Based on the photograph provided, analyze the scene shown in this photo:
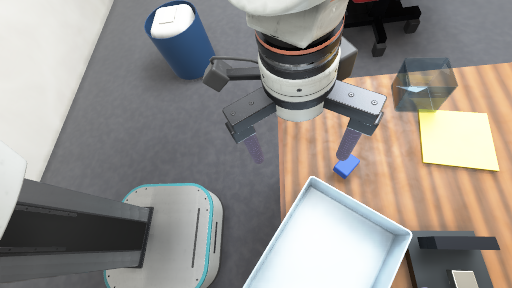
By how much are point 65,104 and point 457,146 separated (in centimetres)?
240.5

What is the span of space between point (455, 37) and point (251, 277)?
1.99m

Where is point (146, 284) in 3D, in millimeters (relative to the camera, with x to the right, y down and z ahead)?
(-471, 604, 968)

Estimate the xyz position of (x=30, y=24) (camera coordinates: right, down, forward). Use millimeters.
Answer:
(-1602, -849, 1600)

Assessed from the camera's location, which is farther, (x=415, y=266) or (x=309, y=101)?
(x=415, y=266)

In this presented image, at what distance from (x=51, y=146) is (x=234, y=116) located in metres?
2.12

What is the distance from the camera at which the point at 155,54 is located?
1.94 metres

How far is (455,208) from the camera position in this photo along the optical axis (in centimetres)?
46.2

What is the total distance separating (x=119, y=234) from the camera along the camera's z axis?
2.925ft

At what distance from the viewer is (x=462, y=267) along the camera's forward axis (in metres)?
0.41

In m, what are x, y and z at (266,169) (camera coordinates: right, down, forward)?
(0.063, 0.154, 1.360)

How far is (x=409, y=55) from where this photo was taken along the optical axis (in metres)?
1.52

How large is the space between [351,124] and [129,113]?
1850 mm

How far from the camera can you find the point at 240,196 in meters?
1.32

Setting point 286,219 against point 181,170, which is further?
point 181,170

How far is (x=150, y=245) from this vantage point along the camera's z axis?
1.03 meters

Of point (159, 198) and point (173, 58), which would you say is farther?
point (173, 58)

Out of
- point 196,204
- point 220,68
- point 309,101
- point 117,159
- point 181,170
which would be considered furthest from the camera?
point 117,159

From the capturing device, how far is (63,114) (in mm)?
1798

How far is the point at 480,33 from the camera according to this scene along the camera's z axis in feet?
4.91

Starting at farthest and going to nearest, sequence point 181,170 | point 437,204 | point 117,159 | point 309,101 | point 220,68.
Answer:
point 117,159 → point 181,170 → point 437,204 → point 220,68 → point 309,101

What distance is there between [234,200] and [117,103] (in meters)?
1.26

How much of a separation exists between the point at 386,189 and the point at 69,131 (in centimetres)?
214.8
